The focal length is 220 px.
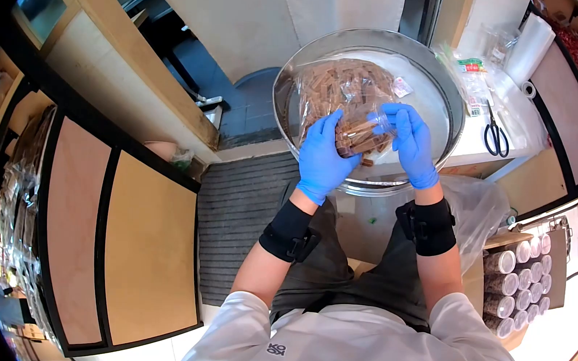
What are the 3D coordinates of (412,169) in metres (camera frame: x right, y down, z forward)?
(0.189, -0.017, 0.304)

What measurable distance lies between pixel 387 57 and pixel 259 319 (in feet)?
2.278

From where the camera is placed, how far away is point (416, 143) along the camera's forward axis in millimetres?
284

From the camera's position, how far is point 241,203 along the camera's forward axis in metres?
1.099

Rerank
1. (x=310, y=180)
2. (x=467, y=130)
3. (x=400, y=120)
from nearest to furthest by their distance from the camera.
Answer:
(x=400, y=120) → (x=310, y=180) → (x=467, y=130)

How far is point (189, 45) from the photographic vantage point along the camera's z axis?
5.017 ft

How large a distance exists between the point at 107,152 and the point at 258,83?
2.918ft

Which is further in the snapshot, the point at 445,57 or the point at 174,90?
the point at 174,90

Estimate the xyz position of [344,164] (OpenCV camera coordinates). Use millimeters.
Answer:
(95, -27, 377)

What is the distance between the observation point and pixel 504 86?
392mm

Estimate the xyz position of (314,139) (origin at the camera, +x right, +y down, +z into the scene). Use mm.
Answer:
(43, -70, 372)

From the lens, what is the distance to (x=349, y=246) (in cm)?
96.6

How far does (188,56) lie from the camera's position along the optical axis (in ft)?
4.663

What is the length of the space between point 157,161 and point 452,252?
101.8cm

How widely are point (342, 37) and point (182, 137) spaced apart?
2.622 feet

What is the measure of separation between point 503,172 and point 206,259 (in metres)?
1.479

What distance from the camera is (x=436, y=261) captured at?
1.030ft

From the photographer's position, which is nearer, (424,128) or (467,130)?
(424,128)

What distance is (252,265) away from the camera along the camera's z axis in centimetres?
37.1

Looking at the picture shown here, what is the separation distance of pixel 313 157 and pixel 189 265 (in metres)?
0.914

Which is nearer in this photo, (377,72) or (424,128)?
(424,128)

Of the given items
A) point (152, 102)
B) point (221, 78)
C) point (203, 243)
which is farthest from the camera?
point (221, 78)

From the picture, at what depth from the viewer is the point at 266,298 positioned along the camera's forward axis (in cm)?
35.4
